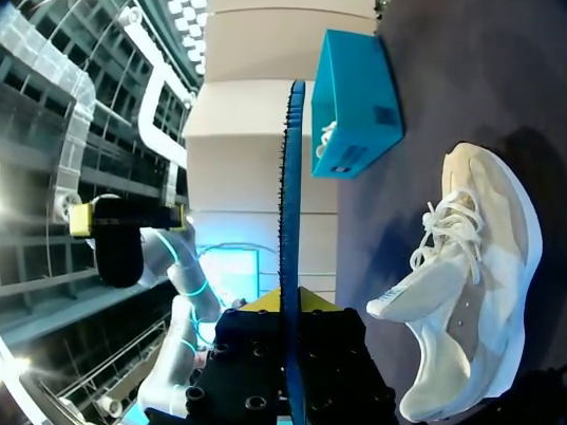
Work out how far the surface at <410, 72> is from the camera's viewpoint.
[A] 226.9 cm [B] 31.0 cm [C] 60.2 cm [D] 116.9 cm
Answer:
B
I want to know how far the surface at <343, 73> is from the camera.
[A] 38.2 cm [B] 17.7 cm
Answer:
A
Checking: how far is the surface at <440, 155> from my camera right now?
[A] 16.7 cm [B] 66.7 cm [C] 42.1 cm [D] 26.6 cm
Answer:
D
What's the straight distance from the surface at <415, 62> over to the surface at <173, 36>?
[A] 649.1 cm [B] 352.7 cm [C] 1194.5 cm [D] 191.7 cm
Answer:
A
I want to know how far the surface at <200, 34> is from the surface at <343, 73>.
[A] 848.8 cm [B] 602.2 cm [C] 427.3 cm
Answer:
B
Estimate the distance between the camera and the surface at <200, 34>.
[A] 402.0 cm [B] 701.0 cm
Answer:
A
I want to know how far the surface at <173, 36> is from the camera.
[A] 1610.1 cm [B] 796.6 cm [C] 394.1 cm
Answer:
C
distance from camera to the surface at <415, 62>?
[A] 14.9 cm [B] 54.2 cm [C] 28.4 cm [D] 7.8 cm
Answer:
C
